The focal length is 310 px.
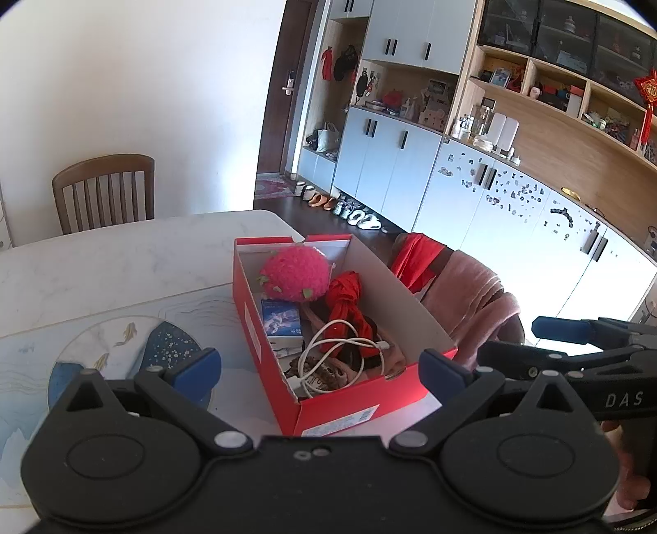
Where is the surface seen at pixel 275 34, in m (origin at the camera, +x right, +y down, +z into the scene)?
(-0.215, -1.093, 1.030)

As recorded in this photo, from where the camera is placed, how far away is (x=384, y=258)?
224.0cm

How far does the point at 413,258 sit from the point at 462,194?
51.11 inches

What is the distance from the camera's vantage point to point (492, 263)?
170.9 cm

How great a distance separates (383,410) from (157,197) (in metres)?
1.297

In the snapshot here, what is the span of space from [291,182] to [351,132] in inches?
37.08

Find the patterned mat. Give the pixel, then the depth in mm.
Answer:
(123, 341), 360 mm

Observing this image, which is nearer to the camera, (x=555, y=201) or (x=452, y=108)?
(x=555, y=201)

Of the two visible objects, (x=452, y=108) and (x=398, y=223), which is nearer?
(x=452, y=108)

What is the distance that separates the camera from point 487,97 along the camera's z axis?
65.74 inches

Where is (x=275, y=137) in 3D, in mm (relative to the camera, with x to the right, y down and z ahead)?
(-521, -1519, 3011)

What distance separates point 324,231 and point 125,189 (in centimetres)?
160.1

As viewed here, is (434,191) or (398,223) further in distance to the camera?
(398,223)

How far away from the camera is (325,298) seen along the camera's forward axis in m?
0.440

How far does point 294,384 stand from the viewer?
32.6 cm

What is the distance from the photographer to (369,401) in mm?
305

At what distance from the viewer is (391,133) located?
82.97 inches

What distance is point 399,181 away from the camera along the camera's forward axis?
2172 mm
